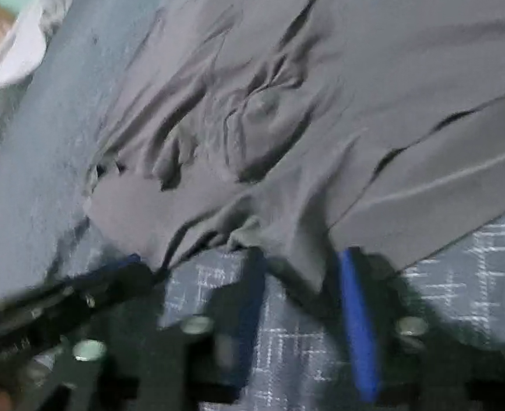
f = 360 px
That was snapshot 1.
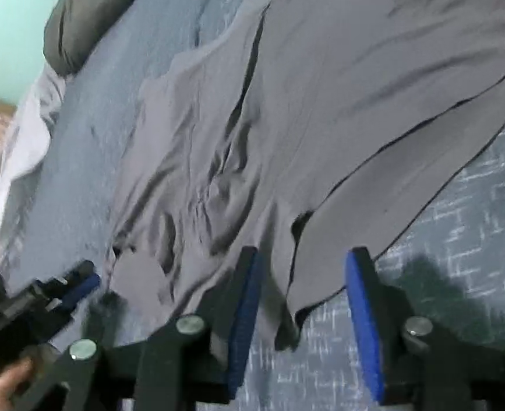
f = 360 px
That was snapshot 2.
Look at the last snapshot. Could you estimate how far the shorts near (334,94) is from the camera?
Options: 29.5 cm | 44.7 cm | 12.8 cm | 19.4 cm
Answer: 19.4 cm
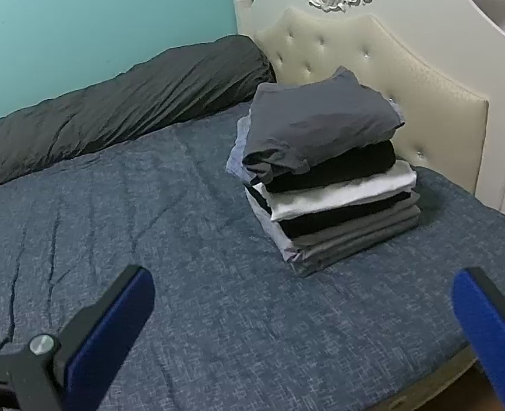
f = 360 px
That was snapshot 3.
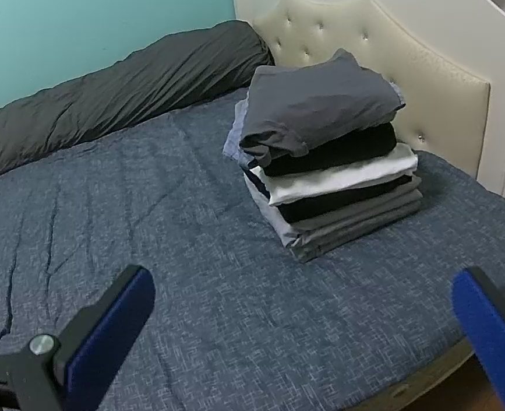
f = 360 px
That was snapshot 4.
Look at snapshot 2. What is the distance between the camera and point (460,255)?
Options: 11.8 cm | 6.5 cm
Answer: 11.8 cm
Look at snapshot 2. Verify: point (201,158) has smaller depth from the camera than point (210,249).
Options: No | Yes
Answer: No
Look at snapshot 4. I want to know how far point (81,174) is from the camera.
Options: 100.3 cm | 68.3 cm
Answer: 100.3 cm
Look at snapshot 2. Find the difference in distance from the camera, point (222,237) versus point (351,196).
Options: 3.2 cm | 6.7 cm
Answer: 6.7 cm
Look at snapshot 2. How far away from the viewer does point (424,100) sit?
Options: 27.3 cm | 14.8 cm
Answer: 14.8 cm
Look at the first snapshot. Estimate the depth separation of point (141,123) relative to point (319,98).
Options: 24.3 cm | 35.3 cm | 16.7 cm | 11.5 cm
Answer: 11.5 cm
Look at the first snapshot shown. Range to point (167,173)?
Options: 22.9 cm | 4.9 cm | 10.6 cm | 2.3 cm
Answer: 22.9 cm
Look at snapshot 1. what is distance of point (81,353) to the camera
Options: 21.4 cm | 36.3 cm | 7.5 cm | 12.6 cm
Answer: 7.5 cm
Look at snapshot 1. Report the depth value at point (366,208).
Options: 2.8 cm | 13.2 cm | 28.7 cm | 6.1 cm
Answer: 13.2 cm
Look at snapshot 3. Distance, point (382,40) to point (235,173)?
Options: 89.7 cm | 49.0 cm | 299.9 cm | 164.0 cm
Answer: 49.0 cm
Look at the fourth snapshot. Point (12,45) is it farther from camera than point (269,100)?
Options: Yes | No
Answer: Yes
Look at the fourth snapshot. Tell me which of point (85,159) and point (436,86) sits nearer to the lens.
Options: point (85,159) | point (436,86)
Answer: point (436,86)
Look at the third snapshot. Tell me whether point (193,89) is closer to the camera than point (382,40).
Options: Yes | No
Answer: No
